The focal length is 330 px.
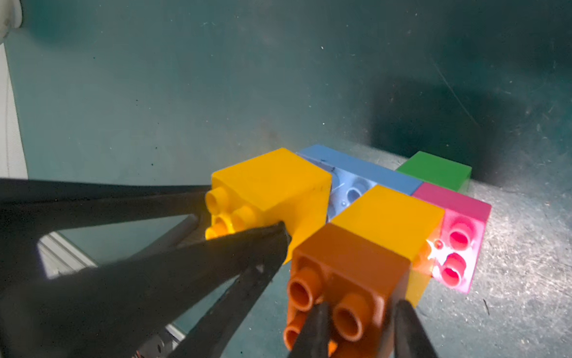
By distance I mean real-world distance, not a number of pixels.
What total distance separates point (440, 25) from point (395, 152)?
73 mm

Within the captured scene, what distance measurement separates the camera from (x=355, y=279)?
0.09 m

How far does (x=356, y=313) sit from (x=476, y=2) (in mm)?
151

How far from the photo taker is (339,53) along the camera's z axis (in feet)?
0.66

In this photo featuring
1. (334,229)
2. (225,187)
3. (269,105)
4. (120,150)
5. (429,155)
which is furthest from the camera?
(120,150)

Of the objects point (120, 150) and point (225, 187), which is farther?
point (120, 150)

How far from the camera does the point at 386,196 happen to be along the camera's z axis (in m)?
0.12

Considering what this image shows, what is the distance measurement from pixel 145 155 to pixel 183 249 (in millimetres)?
297

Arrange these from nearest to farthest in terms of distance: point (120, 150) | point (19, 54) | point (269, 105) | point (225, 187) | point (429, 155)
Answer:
1. point (225, 187)
2. point (429, 155)
3. point (269, 105)
4. point (120, 150)
5. point (19, 54)

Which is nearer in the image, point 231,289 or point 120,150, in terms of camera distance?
point 231,289

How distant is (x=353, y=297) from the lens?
86 millimetres

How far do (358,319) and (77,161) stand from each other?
0.49 metres

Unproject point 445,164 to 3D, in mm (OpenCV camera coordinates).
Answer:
(85, -7, 160)

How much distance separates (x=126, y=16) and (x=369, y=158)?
27.9 cm

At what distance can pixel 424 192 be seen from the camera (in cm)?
12.9

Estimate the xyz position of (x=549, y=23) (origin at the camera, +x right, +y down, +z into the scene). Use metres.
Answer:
(0.123, -0.067, 0.125)

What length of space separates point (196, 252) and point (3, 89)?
639 mm

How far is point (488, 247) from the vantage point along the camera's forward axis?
17.1 centimetres

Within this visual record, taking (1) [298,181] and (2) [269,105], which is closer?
(1) [298,181]

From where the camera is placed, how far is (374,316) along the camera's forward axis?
85mm

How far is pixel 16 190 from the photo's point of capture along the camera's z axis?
118 millimetres

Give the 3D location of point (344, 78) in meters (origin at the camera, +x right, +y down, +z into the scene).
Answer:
(0.039, -0.061, 0.203)

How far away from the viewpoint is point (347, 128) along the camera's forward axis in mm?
211
